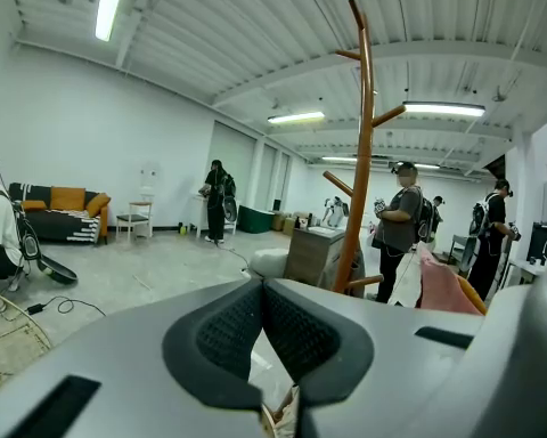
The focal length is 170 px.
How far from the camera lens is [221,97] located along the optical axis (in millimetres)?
3127

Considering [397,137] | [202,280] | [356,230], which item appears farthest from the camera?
[397,137]

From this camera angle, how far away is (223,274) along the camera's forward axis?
2358 mm

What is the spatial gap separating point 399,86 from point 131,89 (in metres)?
4.790

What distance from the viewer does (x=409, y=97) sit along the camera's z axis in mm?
2145

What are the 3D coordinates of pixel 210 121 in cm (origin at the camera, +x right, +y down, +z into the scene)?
(-155.9, -239.6, 367.8)

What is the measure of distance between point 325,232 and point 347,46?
247.0cm

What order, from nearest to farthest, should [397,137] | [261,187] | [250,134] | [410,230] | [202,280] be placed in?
1. [410,230]
2. [202,280]
3. [397,137]
4. [250,134]
5. [261,187]

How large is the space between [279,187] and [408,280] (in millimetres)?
4667

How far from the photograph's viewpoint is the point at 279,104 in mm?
3166

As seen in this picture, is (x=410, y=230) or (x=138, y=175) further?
(x=138, y=175)

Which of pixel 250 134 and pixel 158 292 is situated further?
pixel 250 134

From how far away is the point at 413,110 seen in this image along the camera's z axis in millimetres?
1945

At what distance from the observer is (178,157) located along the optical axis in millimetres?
3304

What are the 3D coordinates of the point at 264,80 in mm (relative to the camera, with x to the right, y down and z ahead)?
(-116, -2338, 2372)

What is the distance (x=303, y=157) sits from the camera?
5.945m

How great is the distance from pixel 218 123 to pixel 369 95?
4.553 meters

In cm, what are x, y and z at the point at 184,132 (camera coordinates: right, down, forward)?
(-199.0, -188.6, 324.4)

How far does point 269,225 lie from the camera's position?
5665mm

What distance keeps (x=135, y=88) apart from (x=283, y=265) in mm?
4161

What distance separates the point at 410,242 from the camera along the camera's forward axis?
1.524 metres

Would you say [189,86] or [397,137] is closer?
[189,86]

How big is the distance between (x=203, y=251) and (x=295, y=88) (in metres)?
3.493
